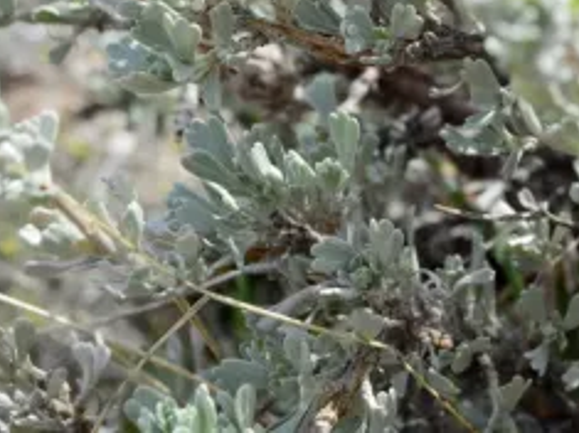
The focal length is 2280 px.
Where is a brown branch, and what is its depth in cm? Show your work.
Position in the image: (365, 60)
Edges: (242, 25), (481, 55)
Apparent span = √((481 - 242)² + (55 - 25)²) = 241 px
True span ≈ 6.4 cm
Depth = focal length × true span / apparent span = 2280 × 6.4 / 241 = 60.5 cm
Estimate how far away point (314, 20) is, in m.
0.60
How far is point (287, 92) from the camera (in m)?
0.76
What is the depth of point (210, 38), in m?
0.59
